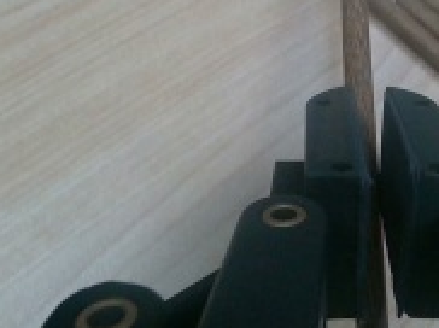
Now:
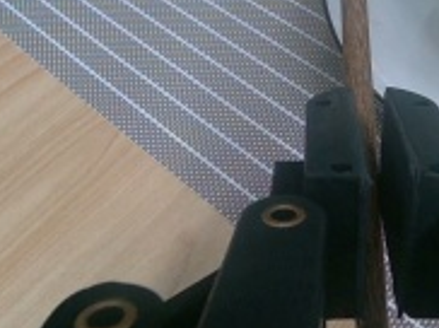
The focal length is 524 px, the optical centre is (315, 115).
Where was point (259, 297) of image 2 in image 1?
on the gripper
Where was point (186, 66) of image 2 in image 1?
out of view
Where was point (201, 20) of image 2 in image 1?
out of view
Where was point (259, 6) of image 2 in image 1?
out of view
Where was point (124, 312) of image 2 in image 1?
on the gripper
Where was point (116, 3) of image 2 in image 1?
out of view
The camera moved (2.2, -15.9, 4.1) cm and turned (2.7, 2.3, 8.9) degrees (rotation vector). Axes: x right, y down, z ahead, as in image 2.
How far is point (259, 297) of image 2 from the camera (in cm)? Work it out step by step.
In image 1: it moves with the camera, so can't triangulate
Depth by eye ~ 5.7 cm
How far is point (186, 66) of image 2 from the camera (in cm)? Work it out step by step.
In image 1: out of view, so can't triangulate
Depth by eye ~ 23.6 cm
